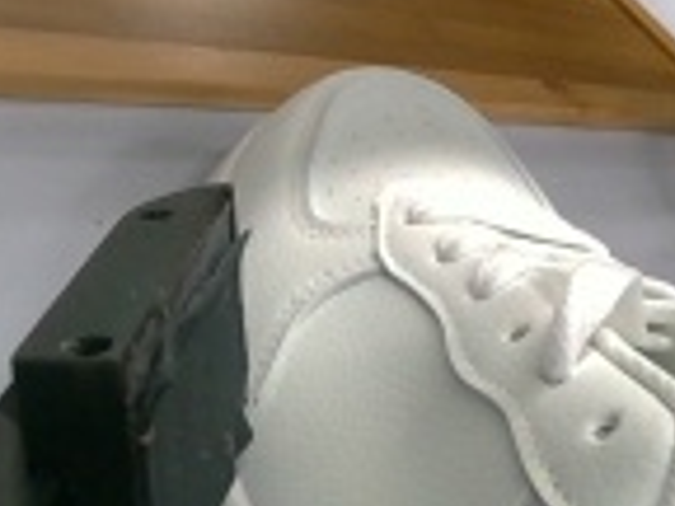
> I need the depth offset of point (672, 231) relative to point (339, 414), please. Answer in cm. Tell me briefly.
by 23.9 centimeters
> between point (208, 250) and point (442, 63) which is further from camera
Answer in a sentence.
I'd go with point (442, 63).
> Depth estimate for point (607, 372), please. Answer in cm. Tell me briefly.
About 14.8 centimeters.
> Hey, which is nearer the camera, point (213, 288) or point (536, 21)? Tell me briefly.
Should be point (213, 288).
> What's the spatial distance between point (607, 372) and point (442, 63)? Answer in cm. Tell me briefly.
roughly 28.3 centimeters
